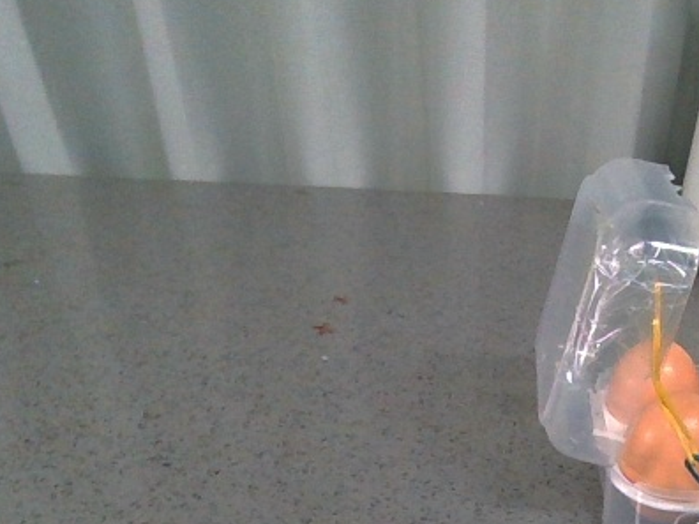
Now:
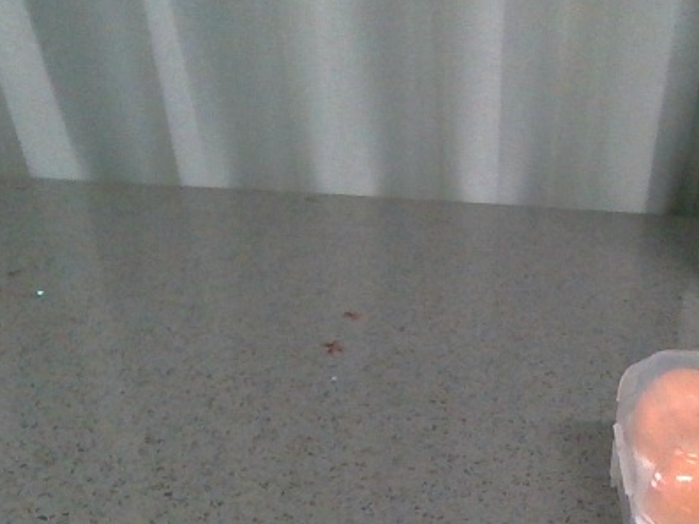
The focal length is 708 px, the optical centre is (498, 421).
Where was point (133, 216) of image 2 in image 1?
[125, 209]
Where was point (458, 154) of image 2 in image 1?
[443, 146]
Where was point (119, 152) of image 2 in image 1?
[110, 148]
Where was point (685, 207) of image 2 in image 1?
hidden
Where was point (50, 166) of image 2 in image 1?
[43, 162]
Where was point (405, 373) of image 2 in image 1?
[393, 352]
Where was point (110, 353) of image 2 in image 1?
[107, 338]
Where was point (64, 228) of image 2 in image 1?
[58, 221]
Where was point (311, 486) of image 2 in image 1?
[304, 455]
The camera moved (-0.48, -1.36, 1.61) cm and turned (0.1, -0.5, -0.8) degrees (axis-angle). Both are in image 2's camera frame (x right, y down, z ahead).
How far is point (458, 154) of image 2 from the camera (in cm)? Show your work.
Match in image 1: (443, 146)
Lens distortion: small
With the camera's turn undone = (443, 146) rotated by (-0.1, 0.5, 0.8) degrees = (453, 147)
Parallax in y = 147 - 154 = -7 px, too small to triangulate
Depth ~ 70.7 cm
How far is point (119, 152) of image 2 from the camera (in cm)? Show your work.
Match in image 1: (110, 148)
Lens distortion: small
With the camera's turn undone = (110, 148) rotated by (-0.1, 0.5, 0.8) degrees = (122, 145)
Parallax in y = 145 - 152 = -7 px, too small to triangulate
Depth ~ 72.9 cm
